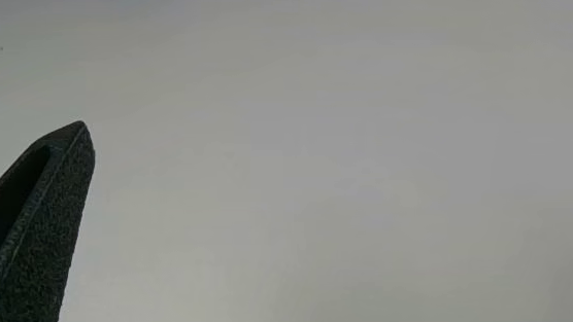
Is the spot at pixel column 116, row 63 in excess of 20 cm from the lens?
yes

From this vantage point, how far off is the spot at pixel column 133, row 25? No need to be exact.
45 cm

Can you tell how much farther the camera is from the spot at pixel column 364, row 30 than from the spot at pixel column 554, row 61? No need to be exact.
5 cm

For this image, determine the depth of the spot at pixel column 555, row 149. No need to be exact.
30 cm

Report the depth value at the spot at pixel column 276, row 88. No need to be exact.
37 cm

